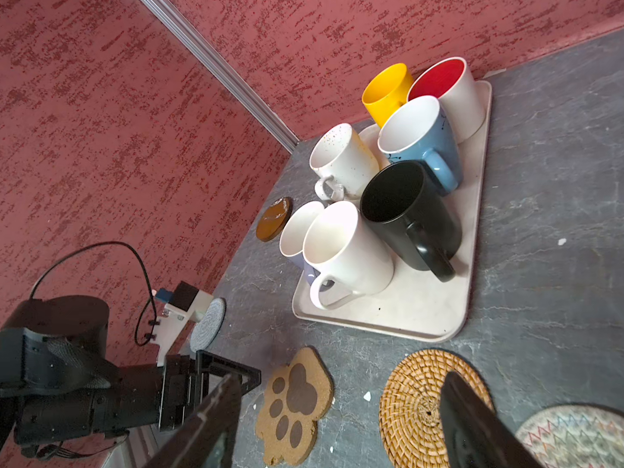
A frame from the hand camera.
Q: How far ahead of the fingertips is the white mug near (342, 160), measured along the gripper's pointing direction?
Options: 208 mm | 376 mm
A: 376 mm
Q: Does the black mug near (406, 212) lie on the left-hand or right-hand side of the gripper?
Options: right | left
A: right
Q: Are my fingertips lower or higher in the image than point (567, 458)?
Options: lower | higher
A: higher
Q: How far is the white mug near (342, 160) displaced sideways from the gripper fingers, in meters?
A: right 0.015 m
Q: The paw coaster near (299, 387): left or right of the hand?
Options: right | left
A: left
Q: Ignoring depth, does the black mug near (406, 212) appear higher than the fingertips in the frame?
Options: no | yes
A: yes
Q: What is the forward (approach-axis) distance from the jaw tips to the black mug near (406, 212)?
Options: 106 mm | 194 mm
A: 194 mm
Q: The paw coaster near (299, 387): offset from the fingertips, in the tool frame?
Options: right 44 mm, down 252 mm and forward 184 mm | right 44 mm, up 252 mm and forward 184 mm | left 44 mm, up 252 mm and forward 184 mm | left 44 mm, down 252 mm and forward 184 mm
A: left 44 mm, down 252 mm and forward 184 mm
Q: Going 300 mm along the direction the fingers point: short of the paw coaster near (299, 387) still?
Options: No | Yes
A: No
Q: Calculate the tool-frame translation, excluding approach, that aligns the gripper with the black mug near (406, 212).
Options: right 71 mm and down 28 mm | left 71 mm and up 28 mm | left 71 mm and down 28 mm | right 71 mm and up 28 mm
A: right 71 mm and down 28 mm
